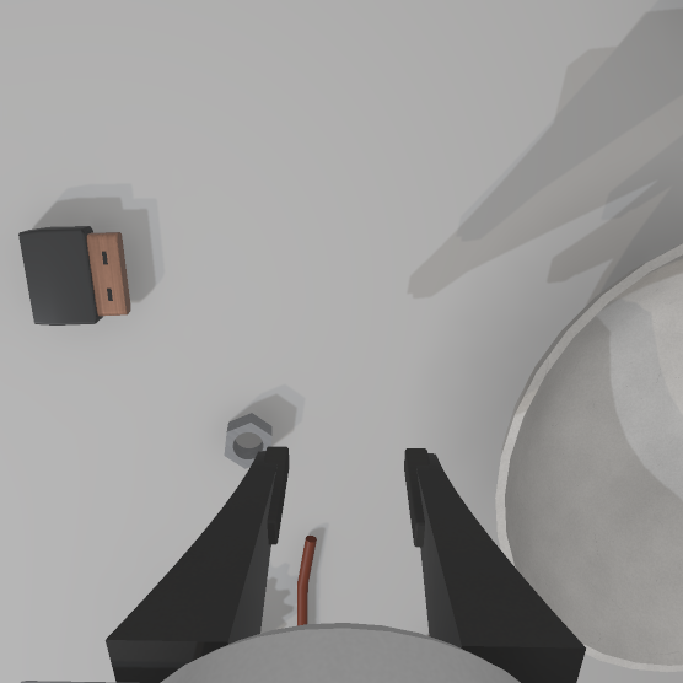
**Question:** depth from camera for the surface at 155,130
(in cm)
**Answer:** 17.9 cm

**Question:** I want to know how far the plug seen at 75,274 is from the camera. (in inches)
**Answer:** 7.1 in

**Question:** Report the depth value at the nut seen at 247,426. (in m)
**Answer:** 0.203 m

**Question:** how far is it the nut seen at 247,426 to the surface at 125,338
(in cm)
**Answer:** 5.2 cm

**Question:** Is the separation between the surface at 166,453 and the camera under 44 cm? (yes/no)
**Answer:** yes

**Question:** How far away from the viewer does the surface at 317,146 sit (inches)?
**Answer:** 7.3 in

